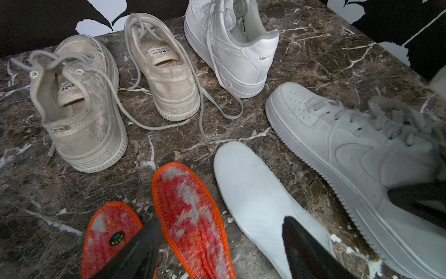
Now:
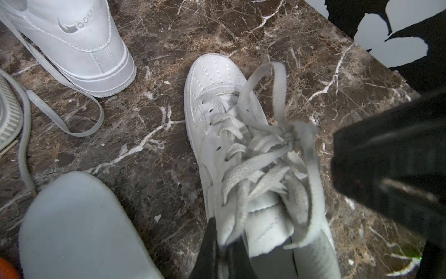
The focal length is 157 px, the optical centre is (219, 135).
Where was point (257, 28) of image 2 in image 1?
[346, 68]
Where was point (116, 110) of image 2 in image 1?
[248, 107]
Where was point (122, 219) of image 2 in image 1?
[262, 172]
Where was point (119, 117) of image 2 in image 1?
[250, 112]
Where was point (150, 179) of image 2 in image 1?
[271, 155]
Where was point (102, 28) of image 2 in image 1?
[272, 59]
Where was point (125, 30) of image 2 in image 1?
hidden
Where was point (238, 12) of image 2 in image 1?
[330, 55]
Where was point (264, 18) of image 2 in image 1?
[352, 62]
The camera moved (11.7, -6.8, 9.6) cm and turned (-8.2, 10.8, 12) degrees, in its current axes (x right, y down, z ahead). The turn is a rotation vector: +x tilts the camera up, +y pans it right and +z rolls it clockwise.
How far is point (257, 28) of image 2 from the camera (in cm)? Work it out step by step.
In image 1: (346, 68)
Lens distortion: small, but non-square pixels can throw off triangulation
Estimated depth: about 29.4 cm
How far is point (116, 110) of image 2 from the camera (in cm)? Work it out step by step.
In image 1: (248, 107)
Lens distortion: small
Corrected for the turn = (248, 107) rotated by (8.2, -10.8, -12) degrees = (210, 81)
Shift in x = 210 - 116 = 94 px
Pixels from centre = 210 - 219 = -9 px
Depth = (focal length * move right - pixels from centre * move ahead) / shift = (157 * 11.7 - (-9) * 9.6) / 94 = (1836.9 - (-86.4)) / 94 = 1923.3 / 94 = 20.5 cm
